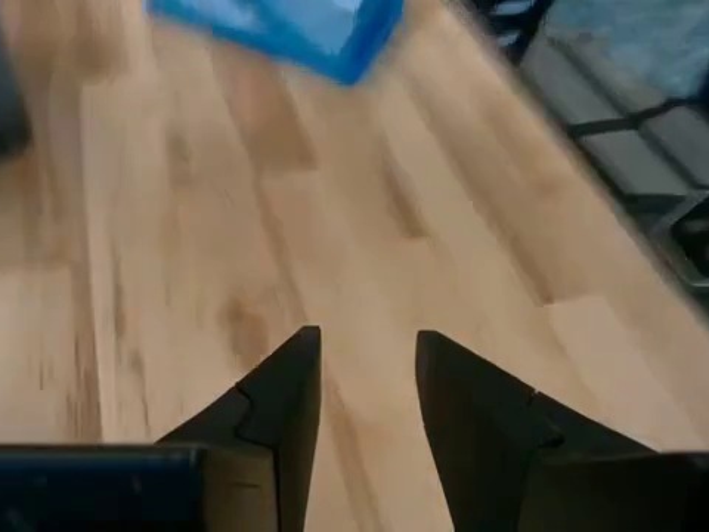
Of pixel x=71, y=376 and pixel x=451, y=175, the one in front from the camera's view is pixel x=71, y=376.
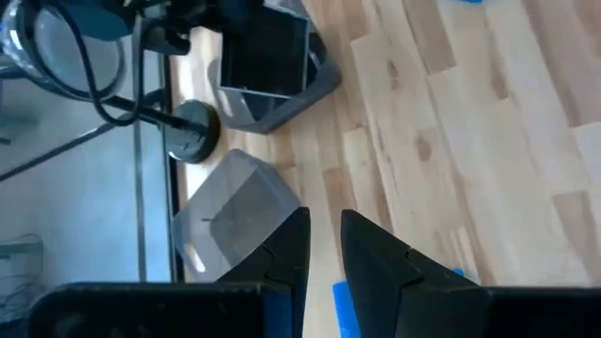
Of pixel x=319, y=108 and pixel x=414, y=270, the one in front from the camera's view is pixel x=414, y=270.
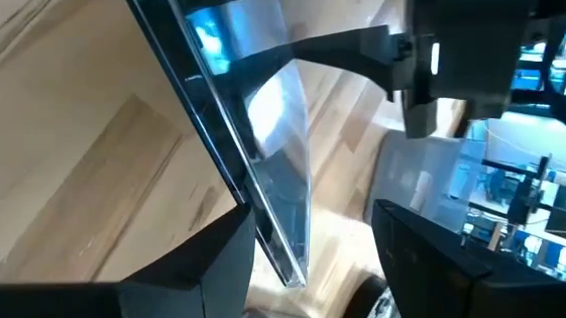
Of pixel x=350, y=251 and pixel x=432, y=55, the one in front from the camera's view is pixel x=432, y=55.
